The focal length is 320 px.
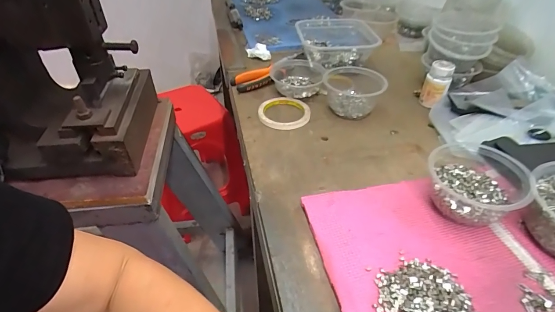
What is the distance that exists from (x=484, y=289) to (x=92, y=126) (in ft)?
1.82

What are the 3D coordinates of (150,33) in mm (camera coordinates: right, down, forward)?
(-415, -401, 1047)

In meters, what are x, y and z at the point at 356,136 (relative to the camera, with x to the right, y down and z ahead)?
(0.138, -0.035, 0.560)

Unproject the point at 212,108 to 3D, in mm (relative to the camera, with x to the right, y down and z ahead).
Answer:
(-222, -163, 1090)

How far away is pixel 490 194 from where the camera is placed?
1.353 ft

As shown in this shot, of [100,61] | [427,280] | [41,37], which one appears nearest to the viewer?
[427,280]

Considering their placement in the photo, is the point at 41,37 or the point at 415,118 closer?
the point at 41,37

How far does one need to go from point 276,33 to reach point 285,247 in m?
0.64

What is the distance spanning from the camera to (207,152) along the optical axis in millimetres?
1407

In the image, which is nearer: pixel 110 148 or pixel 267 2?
pixel 110 148

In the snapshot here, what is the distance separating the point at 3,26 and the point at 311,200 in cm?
44.9

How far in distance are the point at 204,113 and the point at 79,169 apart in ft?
1.97

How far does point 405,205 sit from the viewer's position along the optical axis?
17.01 inches

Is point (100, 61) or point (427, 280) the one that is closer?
point (427, 280)

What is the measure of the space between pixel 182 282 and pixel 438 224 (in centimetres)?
31.7

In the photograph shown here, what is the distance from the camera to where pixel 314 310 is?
0.34 m

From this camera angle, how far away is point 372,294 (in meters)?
0.34

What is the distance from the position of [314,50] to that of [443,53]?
25.5 cm

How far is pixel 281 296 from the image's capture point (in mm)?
353

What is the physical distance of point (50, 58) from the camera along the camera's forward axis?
55.6cm

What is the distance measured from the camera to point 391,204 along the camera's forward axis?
0.43 m

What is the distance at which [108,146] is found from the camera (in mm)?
484

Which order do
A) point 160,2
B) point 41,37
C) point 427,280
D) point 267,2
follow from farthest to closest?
point 267,2, point 160,2, point 41,37, point 427,280
